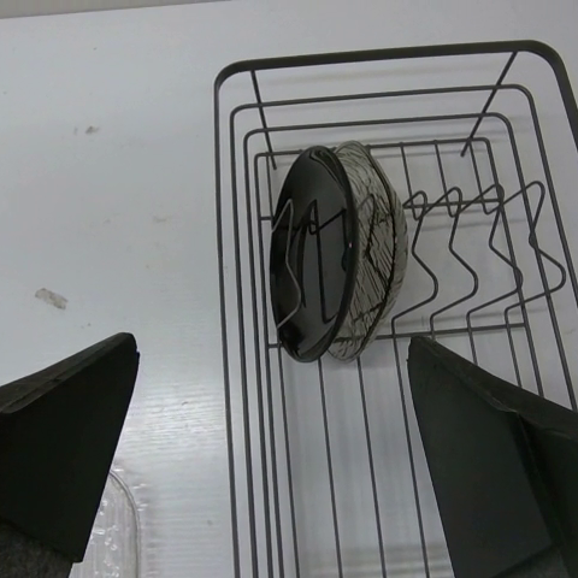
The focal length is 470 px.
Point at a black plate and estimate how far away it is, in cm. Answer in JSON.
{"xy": [314, 243], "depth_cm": 31.2}
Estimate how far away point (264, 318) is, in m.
0.397
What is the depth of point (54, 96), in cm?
46.2
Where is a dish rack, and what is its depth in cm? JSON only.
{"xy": [440, 111], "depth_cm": 44.9}
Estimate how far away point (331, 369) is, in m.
0.385
